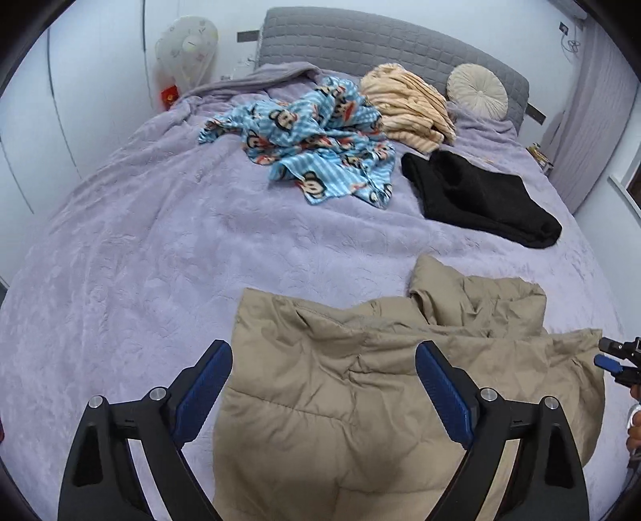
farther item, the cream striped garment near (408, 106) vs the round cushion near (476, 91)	the round cushion
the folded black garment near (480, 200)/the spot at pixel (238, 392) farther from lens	the folded black garment near (480, 200)
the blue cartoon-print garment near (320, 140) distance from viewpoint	47.6 cm
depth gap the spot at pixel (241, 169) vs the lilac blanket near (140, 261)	15.0 cm
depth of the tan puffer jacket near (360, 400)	21.9 cm
